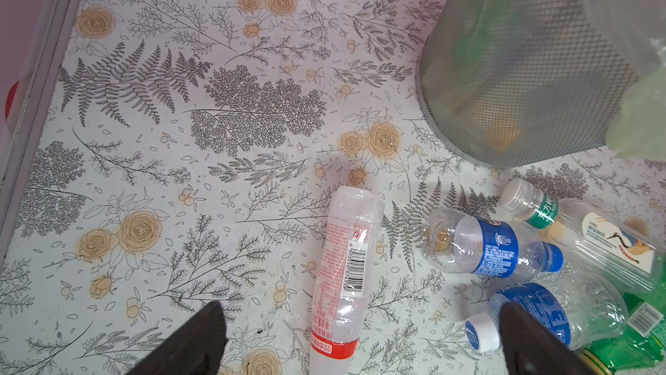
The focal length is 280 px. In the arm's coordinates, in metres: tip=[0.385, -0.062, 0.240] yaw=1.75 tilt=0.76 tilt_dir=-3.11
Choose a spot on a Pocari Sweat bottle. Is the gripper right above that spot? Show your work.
Pocari Sweat bottle: at (576, 305)
Going straight down, the gripper lands at: (335, 272)
Error right in the image ~ 0.245 m
Error up in the image ~ -0.032 m
Image right, in the arm's axes = (cos(yaw), sin(yaw)) = (cos(1.75), sin(1.75)) = (-0.178, 0.984)
Image up, in the arm's axes = (-sin(yaw), cos(yaw)) = (-0.984, -0.178)
Move = error right * image right + error up * image up = 0.245 * (-0.178, 0.984) + (-0.032) * (-0.984, -0.178) = (-0.012, 0.247) m
New position = tip + move = (0.385, -0.062) + (-0.012, 0.247) = (0.373, 0.185) m
Length of the move = sqrt((-0.012)**2 + 0.247**2) = 0.247 m
Lined up (within 0.02 m)? 0.247 >= 0.02, so no
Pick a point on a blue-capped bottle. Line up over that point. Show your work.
Blue-capped bottle: at (467, 243)
Going straight down, the gripper lands at: (335, 272)
Error right in the image ~ 0.129 m
Error up in the image ~ 0.023 m
Image right, in the arm's axes = (cos(yaw), sin(yaw)) = (cos(1.75), sin(1.75)) = (-0.178, 0.984)
Image up, in the arm's axes = (-sin(yaw), cos(yaw)) = (-0.984, -0.178)
Move = error right * image right + error up * image up = 0.129 * (-0.178, 0.984) + 0.023 * (-0.984, -0.178) = (-0.046, 0.123) m
New position = tip + move = (0.385, -0.062) + (-0.046, 0.123) = (0.339, 0.061) m
Length of the move = sqrt((-0.046)**2 + 0.123**2) = 0.131 m
Already lined up (within 0.02 m)? 0.131 >= 0.02, so no
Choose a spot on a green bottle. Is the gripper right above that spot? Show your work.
Green bottle: at (663, 310)
Going straight down, the gripper lands at: (335, 272)
Error right in the image ~ 0.348 m
Error up in the image ~ -0.040 m
Image right, in the arm's axes = (cos(yaw), sin(yaw)) = (cos(1.75), sin(1.75)) = (-0.178, 0.984)
Image up, in the arm's axes = (-sin(yaw), cos(yaw)) = (-0.984, -0.178)
Move = error right * image right + error up * image up = 0.348 * (-0.178, 0.984) + (-0.040) * (-0.984, -0.178) = (-0.023, 0.350) m
New position = tip + move = (0.385, -0.062) + (-0.023, 0.350) = (0.362, 0.288) m
Length of the move = sqrt((-0.023)**2 + 0.350**2) = 0.351 m
Lined up (within 0.02 m)? 0.351 >= 0.02, so no
